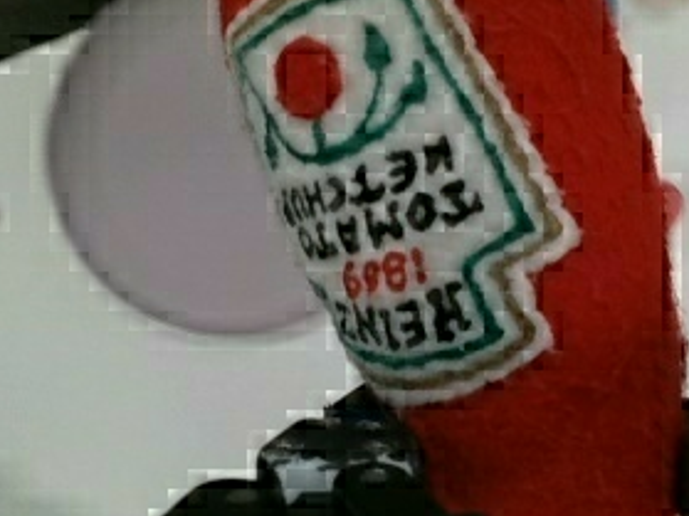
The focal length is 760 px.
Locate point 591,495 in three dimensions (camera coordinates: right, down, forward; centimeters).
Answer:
(4.3, 4.1, 13.1)

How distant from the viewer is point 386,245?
0.123m

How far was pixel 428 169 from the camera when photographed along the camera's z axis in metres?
0.116

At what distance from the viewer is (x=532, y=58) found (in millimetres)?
114

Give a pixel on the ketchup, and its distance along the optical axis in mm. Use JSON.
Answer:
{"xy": [574, 319], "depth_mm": 123}

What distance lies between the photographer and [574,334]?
0.406ft

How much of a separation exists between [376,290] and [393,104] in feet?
0.101

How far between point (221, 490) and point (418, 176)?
0.054m

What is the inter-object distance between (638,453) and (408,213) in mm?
58

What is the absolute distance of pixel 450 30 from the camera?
112 millimetres

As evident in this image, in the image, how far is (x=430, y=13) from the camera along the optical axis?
112 mm

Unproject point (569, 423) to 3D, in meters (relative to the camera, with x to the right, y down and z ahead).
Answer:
(0.038, 0.028, 0.127)

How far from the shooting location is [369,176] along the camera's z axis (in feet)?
0.393

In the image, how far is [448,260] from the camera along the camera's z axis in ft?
0.396

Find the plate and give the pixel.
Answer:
(154, 223)
